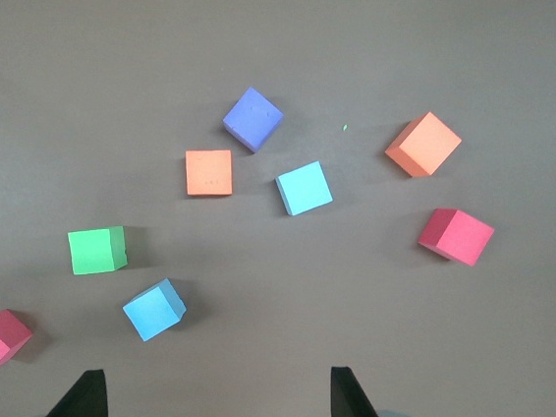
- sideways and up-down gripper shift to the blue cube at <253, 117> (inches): 1 right, then 7 up
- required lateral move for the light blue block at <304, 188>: right
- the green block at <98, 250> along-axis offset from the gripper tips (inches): 15
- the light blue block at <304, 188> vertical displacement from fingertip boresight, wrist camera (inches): 3 up
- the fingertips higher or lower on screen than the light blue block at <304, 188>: lower
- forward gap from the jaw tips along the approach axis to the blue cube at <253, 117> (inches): 15
